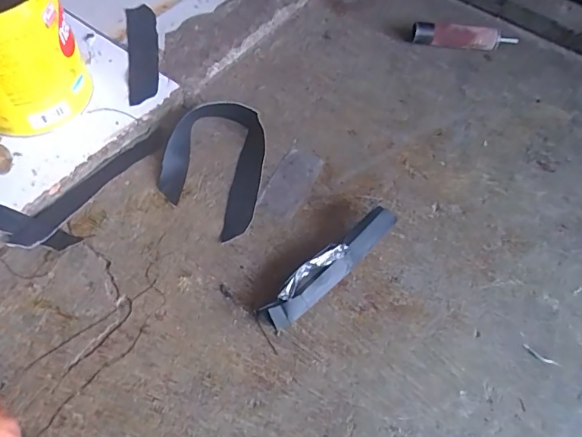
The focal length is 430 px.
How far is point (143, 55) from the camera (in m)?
0.627
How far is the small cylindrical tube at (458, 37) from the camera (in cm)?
69.7
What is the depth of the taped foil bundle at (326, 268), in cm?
48.1
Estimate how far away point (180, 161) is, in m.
0.534
